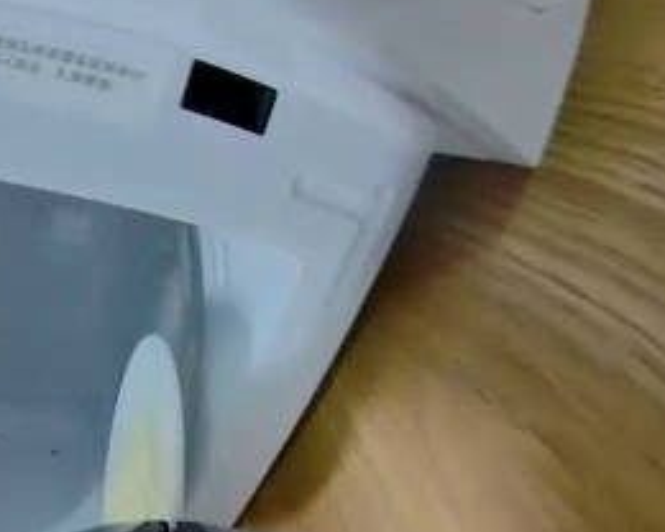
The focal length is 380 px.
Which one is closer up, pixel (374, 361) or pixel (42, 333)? pixel (374, 361)
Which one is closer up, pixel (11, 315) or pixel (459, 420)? pixel (459, 420)
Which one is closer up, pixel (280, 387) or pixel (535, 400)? pixel (535, 400)
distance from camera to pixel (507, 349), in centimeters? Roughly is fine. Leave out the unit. 12
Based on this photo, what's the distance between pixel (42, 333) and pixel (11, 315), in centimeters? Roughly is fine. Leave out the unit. 4
